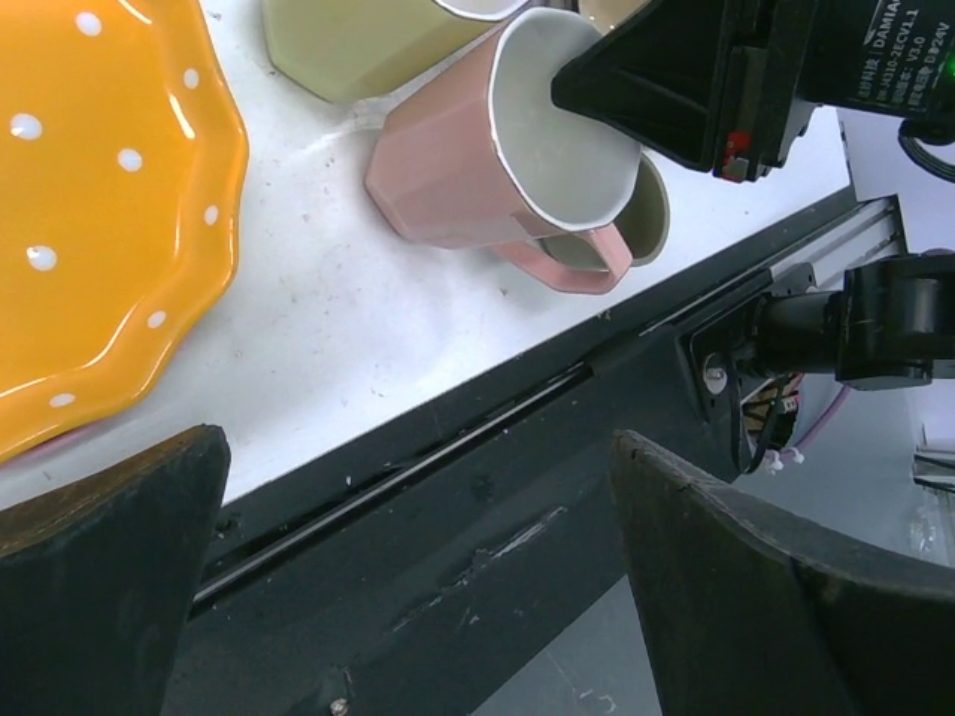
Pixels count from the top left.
Measure the sideways offset of the pink mug at (500, 172) from the jaws.
Right 2.6 cm
How far is the pale yellow mug at (351, 48) laterally from where the fingertips are?
Left 3.1 cm
State whether the orange dotted plate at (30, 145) appears left or right of the gripper.
Left
